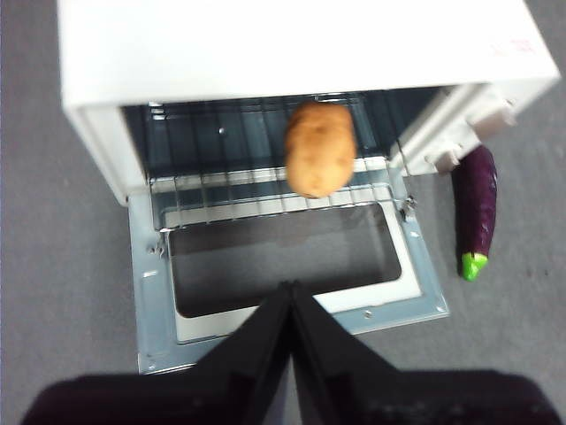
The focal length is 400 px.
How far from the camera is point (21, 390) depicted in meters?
0.349

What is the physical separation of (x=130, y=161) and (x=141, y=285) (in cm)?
10.9

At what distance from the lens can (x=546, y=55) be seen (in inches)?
12.38

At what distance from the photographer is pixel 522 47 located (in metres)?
0.312

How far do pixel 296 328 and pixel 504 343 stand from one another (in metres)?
0.427

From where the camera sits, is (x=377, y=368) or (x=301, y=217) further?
(x=301, y=217)

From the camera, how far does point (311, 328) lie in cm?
9.6

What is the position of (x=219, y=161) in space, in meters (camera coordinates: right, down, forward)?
(-0.072, -0.053, 0.412)

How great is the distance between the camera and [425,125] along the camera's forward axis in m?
0.369

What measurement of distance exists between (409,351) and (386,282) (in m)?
0.084

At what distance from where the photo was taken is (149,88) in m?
0.240

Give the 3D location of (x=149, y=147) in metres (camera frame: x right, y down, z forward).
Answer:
(-0.140, -0.066, 0.403)

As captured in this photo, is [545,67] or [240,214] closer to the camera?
[545,67]

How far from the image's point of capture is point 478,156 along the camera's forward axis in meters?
0.482

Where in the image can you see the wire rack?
[238, 190]

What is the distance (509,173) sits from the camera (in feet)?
1.736

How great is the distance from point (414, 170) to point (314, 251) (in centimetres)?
14.6

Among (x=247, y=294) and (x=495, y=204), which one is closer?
(x=247, y=294)
